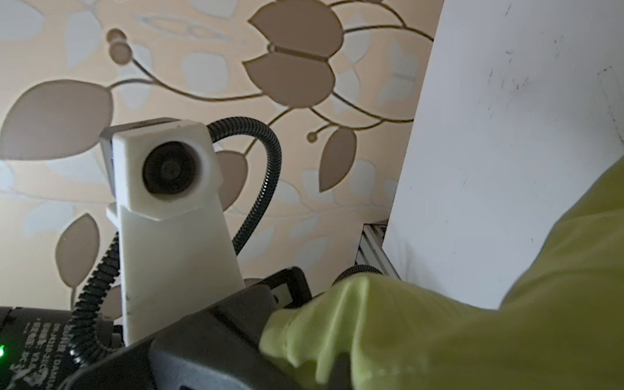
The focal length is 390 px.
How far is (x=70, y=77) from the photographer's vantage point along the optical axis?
0.532m

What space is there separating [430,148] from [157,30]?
38.9 cm

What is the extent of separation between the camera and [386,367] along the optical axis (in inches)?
3.21

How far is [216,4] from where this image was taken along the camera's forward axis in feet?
1.717

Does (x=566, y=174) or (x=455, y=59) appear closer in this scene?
(x=566, y=174)

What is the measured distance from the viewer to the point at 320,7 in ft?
1.793

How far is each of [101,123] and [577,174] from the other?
1.853ft

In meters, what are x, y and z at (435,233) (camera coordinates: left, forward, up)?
(-0.158, 0.489, -0.044)

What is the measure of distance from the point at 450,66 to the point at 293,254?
1.309 ft

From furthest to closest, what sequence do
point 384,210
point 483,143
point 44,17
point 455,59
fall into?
point 384,210 > point 44,17 > point 455,59 > point 483,143

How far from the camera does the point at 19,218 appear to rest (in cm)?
59.5

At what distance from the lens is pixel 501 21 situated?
38.5 centimetres

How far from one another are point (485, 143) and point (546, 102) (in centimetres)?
8.5

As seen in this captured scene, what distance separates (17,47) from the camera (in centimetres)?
50.9

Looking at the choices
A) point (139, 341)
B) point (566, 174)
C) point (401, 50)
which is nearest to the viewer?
point (139, 341)

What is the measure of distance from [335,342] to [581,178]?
0.285 meters

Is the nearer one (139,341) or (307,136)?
(139,341)

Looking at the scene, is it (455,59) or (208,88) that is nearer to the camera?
(455,59)

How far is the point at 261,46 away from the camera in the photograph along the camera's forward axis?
1.823 feet

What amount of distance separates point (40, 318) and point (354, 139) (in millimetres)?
478

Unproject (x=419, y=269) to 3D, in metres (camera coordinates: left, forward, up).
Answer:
(-0.146, 0.524, -0.091)

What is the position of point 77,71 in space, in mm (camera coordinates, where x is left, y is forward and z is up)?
(294, 530, 151)

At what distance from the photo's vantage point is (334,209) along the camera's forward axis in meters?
0.689
